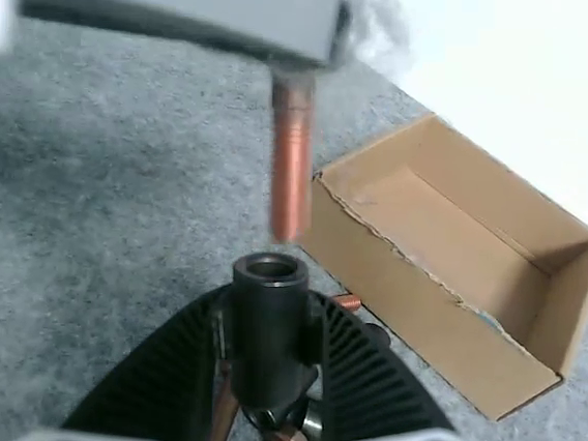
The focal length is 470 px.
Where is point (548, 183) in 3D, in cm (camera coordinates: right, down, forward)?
(23.7, -3.4, 43.8)

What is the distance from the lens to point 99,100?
31.1cm

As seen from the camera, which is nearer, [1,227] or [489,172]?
[1,227]

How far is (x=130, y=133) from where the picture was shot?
11.80 inches

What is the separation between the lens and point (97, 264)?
226mm

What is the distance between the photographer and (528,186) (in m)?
0.328

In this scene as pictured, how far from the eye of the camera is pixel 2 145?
256 mm

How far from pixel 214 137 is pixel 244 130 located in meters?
0.027

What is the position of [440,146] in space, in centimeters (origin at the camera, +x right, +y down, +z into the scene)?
(11.2, -5.6, 35.6)

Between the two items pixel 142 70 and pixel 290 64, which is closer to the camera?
pixel 290 64

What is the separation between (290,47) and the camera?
73 millimetres

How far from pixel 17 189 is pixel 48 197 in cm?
1.5

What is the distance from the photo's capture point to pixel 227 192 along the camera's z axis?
0.292m

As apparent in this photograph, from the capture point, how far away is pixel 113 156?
0.279 meters

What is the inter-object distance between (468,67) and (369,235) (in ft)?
0.934

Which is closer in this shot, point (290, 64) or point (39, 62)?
point (290, 64)

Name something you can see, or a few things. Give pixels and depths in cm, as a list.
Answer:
- black sleeve (269, 319): 11.3 cm
- box (445, 263): 31.4 cm

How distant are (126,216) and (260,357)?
0.162 m
